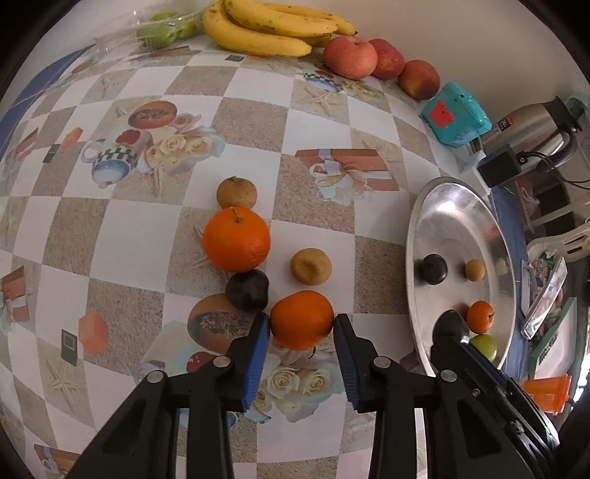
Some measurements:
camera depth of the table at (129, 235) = 127 mm
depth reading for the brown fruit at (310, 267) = 139 mm
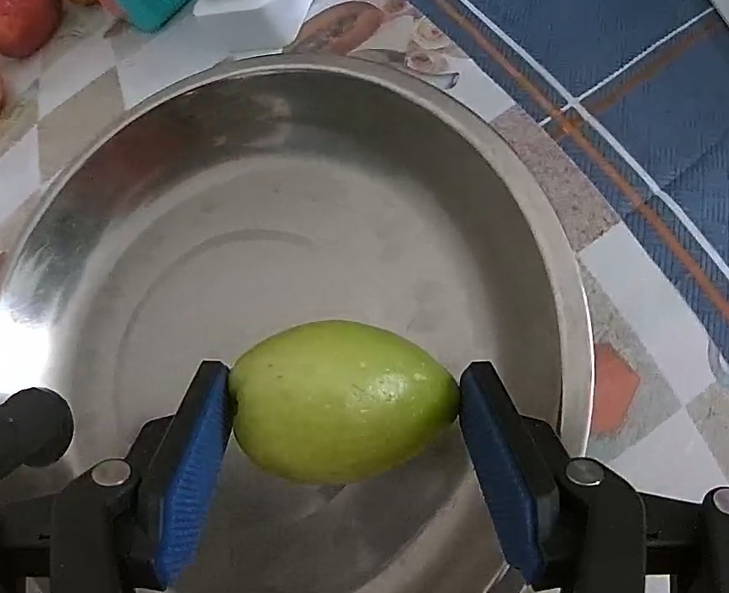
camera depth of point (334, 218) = 192 mm
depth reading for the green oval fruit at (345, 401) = 111 mm
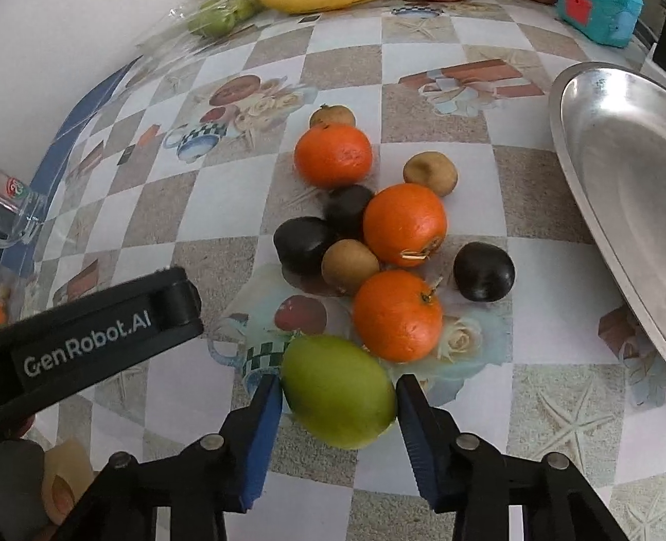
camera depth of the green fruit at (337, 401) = 101 mm
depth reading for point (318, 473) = 123 mm
